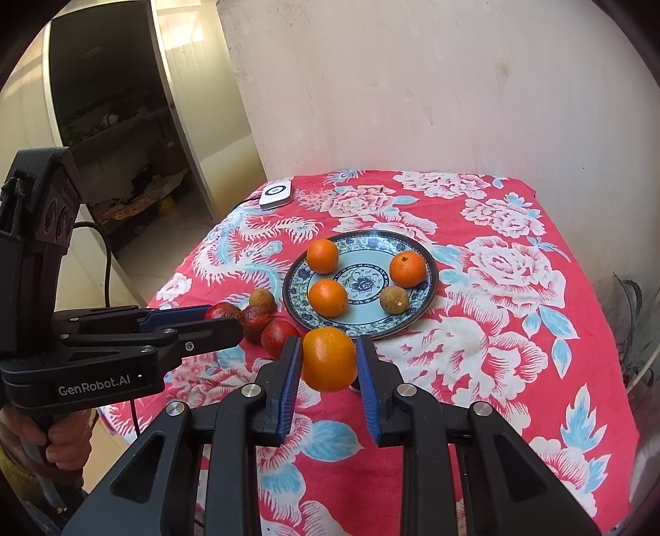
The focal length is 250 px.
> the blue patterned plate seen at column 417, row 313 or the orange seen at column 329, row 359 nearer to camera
The orange
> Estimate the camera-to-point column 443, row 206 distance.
33.6 centimeters
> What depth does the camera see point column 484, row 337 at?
17.3 centimeters
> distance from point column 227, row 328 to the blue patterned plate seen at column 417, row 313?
13.9 centimeters
